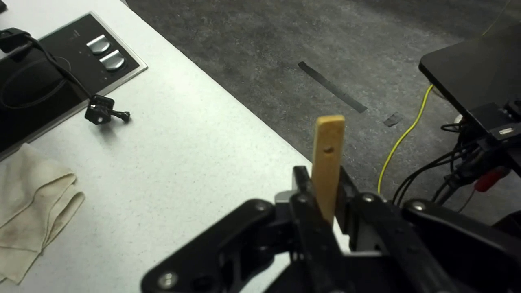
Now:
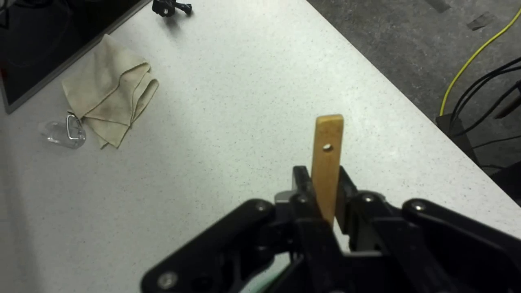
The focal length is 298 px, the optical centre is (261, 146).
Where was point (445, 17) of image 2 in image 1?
[365, 116]
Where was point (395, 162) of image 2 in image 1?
hidden
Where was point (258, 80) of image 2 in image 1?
[202, 188]
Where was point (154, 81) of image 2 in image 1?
[80, 194]
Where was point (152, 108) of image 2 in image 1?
[72, 227]
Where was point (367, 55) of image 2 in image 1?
[305, 150]
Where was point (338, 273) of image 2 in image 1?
on the gripper
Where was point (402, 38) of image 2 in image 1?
hidden
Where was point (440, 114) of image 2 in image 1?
hidden
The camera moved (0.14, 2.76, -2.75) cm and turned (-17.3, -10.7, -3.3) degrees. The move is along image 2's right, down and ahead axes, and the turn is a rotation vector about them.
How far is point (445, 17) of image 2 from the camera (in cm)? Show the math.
In image 1: (365, 116)
Lens distortion: small
With the camera's turn undone = (365, 116) rotated by (17.3, 10.7, 3.3) degrees = (450, 20)
Parallax in x = 450 - 445 = 5 px, too small to triangulate
Depth by eye ≈ 128.0 cm
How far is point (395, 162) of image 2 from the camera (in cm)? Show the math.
In image 1: hidden, so can't triangulate
Depth by eye ≈ 35.0 cm
